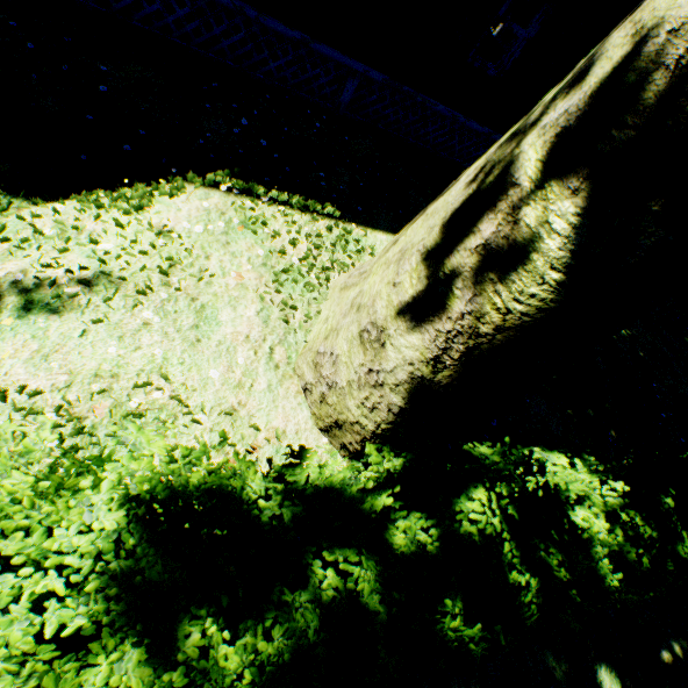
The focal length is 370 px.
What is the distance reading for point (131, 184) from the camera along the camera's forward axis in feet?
14.2

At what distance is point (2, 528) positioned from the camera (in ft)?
4.76

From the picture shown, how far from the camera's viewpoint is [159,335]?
332 centimetres

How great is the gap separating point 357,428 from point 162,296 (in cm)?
222

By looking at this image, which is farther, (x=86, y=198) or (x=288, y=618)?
(x=86, y=198)

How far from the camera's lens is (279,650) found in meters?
1.60

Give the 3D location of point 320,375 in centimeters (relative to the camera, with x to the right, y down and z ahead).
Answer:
(-23, 30, 360)

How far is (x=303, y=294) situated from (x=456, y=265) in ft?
6.60

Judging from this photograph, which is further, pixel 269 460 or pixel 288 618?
pixel 269 460

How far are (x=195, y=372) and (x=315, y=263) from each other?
2.18 m

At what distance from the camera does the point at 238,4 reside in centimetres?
598

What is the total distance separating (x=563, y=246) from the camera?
2.37 metres

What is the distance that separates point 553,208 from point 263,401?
276 cm

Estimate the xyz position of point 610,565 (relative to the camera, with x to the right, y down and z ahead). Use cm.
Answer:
(200, 166, 286)

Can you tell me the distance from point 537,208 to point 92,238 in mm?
3714

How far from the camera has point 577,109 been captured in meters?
2.36

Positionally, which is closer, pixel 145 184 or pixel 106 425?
pixel 106 425

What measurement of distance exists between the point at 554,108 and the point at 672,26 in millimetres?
672

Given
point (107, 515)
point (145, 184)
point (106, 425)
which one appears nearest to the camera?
point (107, 515)

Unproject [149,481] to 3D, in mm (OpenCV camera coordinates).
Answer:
(-818, 576, 1542)

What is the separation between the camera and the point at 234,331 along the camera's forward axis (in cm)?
371

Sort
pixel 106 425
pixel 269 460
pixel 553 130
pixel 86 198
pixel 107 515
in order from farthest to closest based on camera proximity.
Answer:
pixel 86 198, pixel 106 425, pixel 553 130, pixel 269 460, pixel 107 515

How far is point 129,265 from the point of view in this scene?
11.5 feet
